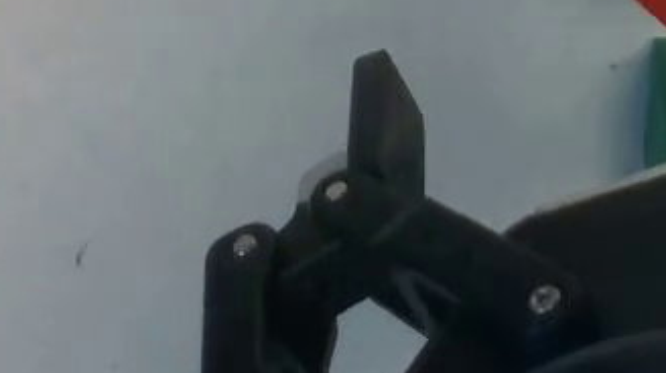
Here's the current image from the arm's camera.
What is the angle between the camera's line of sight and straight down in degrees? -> 42
